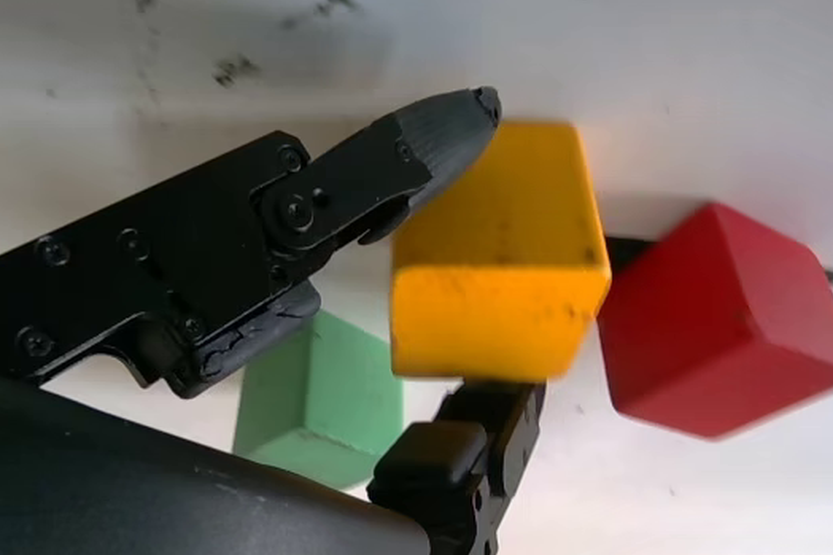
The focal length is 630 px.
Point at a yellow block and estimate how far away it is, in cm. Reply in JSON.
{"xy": [499, 250], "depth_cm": 14.0}
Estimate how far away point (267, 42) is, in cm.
14.0
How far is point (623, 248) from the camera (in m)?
0.191
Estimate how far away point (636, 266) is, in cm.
19.0
